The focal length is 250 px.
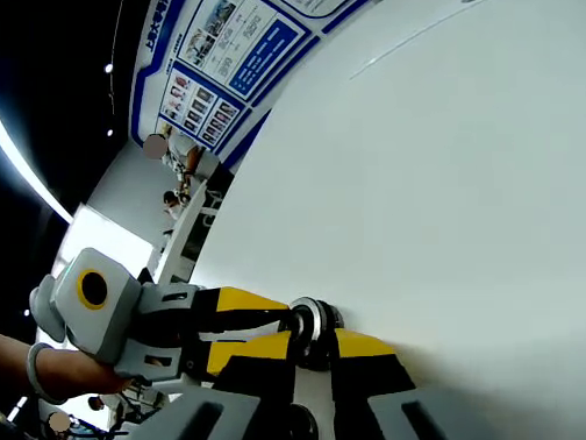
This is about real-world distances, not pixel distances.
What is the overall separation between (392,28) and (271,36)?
1990 millimetres

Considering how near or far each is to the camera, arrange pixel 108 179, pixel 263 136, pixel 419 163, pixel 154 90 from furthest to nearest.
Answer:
pixel 108 179
pixel 154 90
pixel 263 136
pixel 419 163

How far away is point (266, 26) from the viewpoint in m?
1.682

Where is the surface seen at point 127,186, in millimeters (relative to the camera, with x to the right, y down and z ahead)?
(-2932, -559, 3601)

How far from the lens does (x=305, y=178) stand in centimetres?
28.0

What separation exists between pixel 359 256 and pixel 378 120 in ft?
0.453

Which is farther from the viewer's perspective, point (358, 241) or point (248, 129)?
point (248, 129)

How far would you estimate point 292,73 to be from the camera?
2.112 metres

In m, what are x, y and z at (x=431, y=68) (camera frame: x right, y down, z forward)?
(0.131, -0.147, 0.175)

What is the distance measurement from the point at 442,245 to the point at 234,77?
9.028 feet

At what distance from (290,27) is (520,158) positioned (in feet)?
7.471

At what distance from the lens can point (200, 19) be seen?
1667mm

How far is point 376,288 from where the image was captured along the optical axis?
0.127 metres

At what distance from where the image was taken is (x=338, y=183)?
0.699 feet

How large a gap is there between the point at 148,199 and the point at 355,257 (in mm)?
4437

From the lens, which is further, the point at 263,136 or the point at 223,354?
the point at 263,136

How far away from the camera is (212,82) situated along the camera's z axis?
93.50 inches

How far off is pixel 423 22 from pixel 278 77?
7.494 feet

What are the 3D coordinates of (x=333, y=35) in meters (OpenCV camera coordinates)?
(0.308, -1.570, 1.648)

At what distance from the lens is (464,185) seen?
4.18 inches

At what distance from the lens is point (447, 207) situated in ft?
0.364

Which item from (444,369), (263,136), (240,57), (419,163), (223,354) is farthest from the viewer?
(240,57)
